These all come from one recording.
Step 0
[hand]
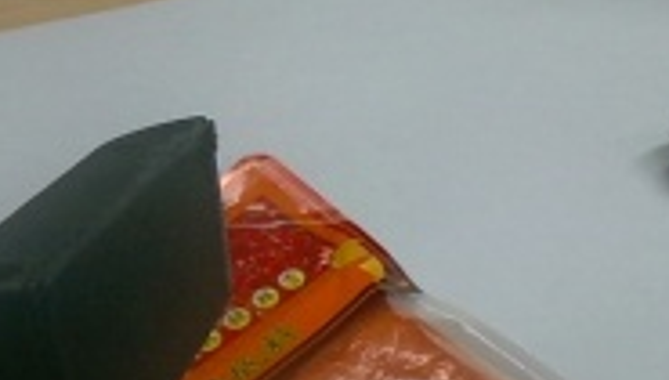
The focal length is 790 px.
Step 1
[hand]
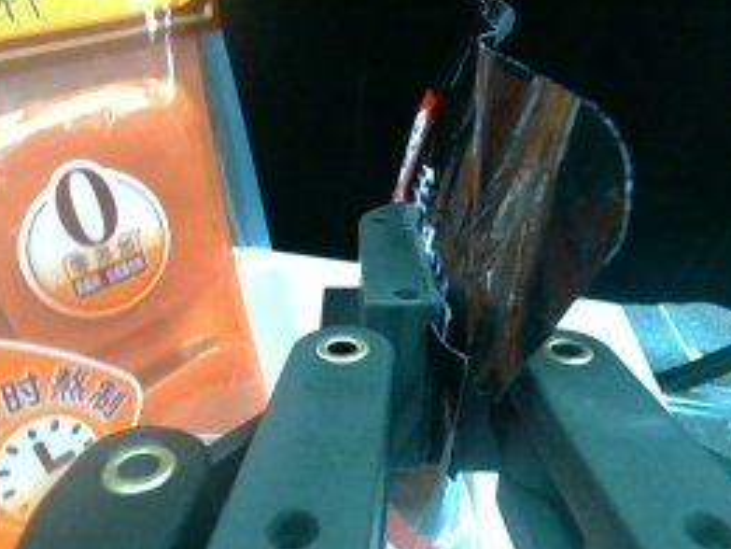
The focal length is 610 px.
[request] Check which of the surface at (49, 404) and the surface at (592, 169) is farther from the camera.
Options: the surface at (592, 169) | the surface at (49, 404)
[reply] the surface at (49, 404)
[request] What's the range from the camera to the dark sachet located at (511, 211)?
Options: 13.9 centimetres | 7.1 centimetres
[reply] 7.1 centimetres
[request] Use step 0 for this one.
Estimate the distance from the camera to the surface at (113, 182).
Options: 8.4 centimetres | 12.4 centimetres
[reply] 8.4 centimetres
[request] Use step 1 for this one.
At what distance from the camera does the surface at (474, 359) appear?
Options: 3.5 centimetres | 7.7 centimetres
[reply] 7.7 centimetres
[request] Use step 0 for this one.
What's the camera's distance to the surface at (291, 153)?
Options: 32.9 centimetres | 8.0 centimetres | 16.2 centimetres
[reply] 32.9 centimetres
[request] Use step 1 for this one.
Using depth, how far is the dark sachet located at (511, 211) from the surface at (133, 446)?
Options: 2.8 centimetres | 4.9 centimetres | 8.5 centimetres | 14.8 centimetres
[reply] 4.9 centimetres
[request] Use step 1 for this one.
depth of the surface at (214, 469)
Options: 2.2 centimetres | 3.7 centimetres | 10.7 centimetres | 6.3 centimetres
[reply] 6.3 centimetres
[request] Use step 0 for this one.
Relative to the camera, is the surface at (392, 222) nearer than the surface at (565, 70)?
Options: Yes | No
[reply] Yes
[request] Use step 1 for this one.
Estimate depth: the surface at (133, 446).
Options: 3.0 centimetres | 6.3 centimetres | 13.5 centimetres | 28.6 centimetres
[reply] 6.3 centimetres
